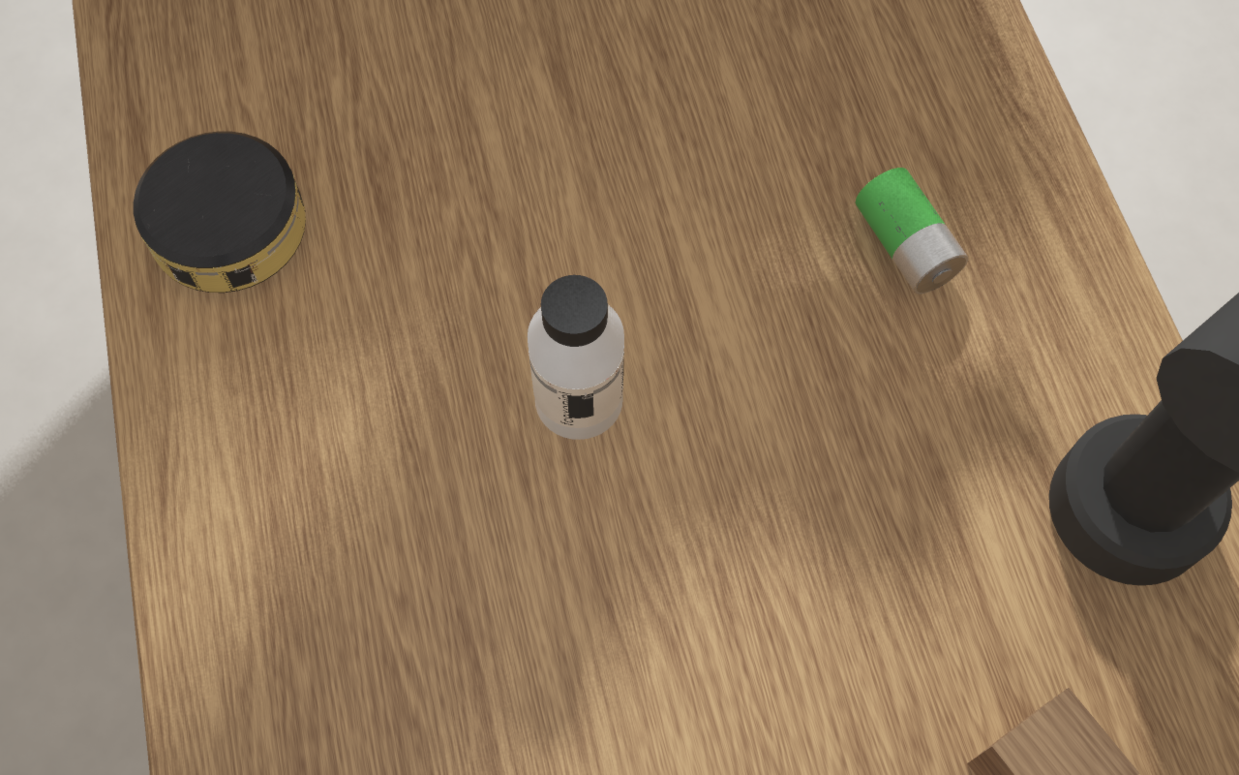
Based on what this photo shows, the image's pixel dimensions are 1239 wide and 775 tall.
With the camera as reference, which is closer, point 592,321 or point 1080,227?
point 592,321

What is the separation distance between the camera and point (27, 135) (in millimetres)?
1541

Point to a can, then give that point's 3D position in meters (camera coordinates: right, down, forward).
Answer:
[220,211], at (-0.208, -0.092, 0.699)

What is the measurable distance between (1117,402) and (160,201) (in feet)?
1.673

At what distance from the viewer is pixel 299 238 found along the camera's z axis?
2.376 feet

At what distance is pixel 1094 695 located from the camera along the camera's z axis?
0.631 m

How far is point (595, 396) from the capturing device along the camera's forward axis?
2.104 ft

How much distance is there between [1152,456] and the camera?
1.917ft

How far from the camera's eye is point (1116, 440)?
25.52 inches

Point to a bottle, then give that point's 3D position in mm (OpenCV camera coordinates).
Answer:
[577, 358], at (-19, -13, 612)

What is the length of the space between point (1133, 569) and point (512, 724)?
0.301 meters

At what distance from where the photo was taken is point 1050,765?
1.883 feet

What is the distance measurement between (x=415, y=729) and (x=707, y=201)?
1.062 ft

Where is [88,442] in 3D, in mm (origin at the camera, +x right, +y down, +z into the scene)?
(-547, 56, 1381)

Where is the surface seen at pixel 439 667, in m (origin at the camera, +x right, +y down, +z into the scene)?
(-0.085, 0.133, 0.635)

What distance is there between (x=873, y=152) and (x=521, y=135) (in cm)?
20.0

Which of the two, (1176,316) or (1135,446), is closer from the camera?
(1135,446)

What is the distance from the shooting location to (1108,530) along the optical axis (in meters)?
0.629
